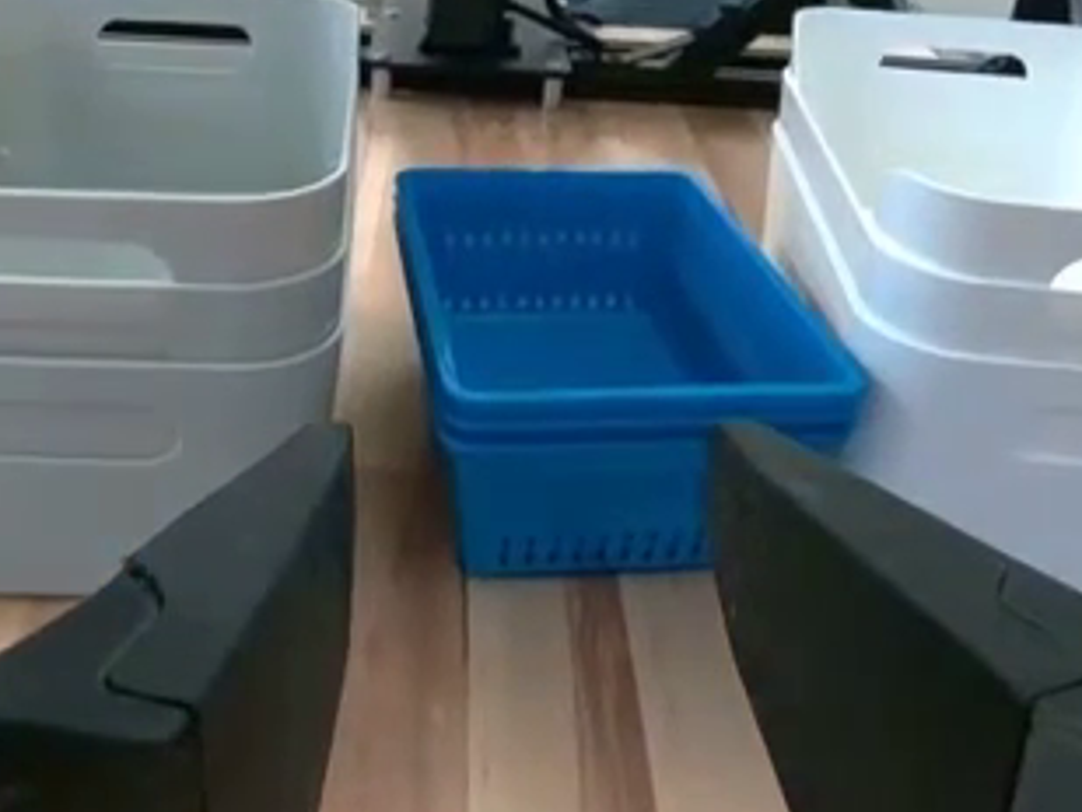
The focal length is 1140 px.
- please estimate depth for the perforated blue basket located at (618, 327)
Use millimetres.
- The camera is 459 millimetres from the perforated blue basket located at (618, 327).
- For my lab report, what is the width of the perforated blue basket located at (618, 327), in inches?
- It's about 4.7 inches across.
